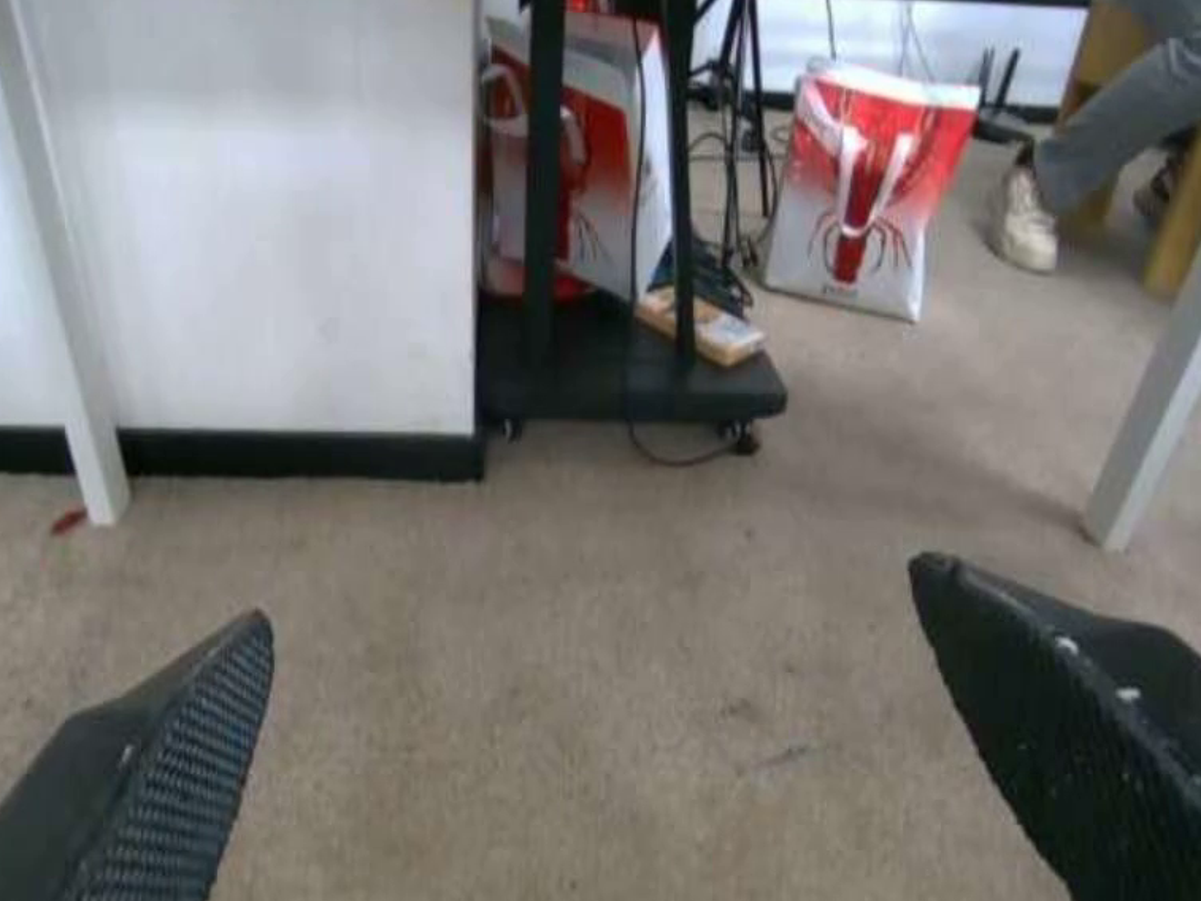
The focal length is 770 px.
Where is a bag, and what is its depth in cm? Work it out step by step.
Pixel: (879, 138)
Edge pixels: (783, 168), (938, 202)
Size in the image = √((938 - 783)² + (202 - 168)²) = 159 px
True size ≈ 26.3 cm
Depth = focal length × true size / size in the image = 770 × 26.3 / 159 = 127.4 cm
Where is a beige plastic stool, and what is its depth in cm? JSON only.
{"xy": [1117, 38], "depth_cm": 163.7}
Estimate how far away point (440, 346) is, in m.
0.90
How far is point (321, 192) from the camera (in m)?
0.81
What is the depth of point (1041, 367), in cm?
131.7
